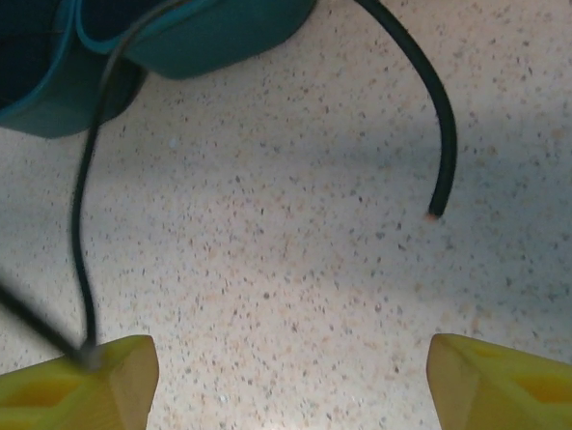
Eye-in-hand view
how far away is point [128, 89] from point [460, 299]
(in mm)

283

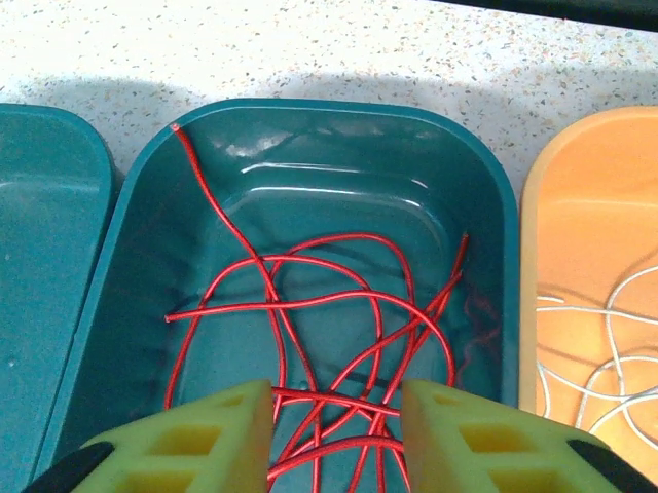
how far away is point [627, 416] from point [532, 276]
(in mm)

97

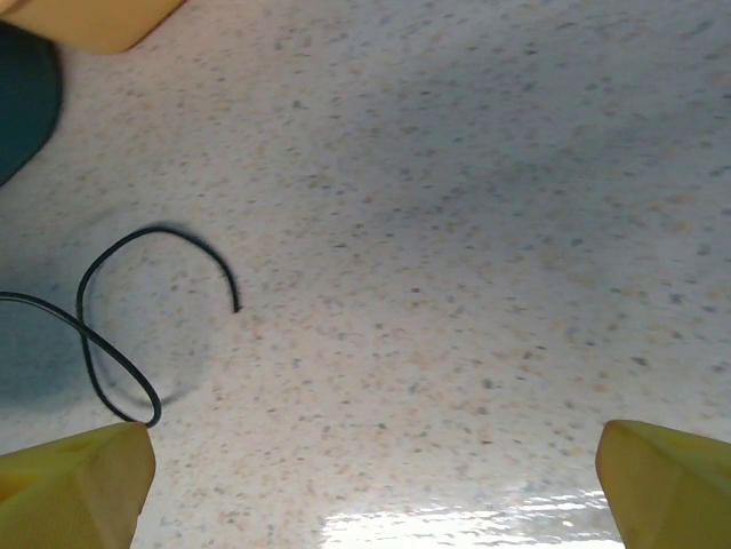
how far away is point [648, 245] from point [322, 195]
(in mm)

124

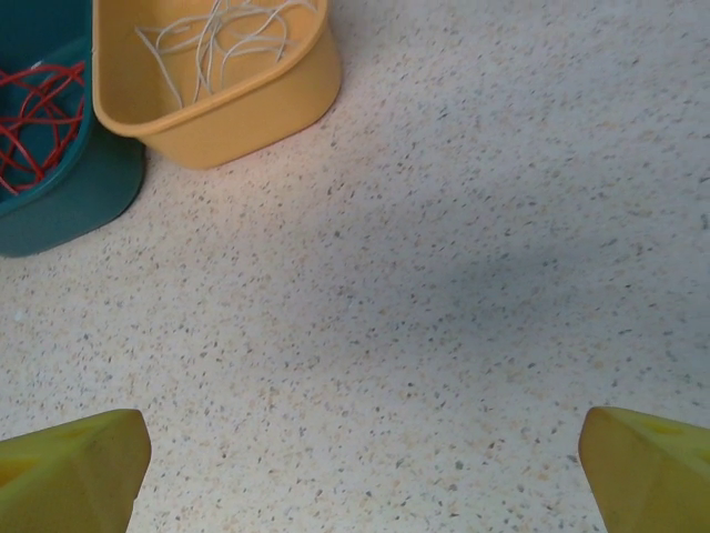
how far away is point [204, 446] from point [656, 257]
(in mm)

259

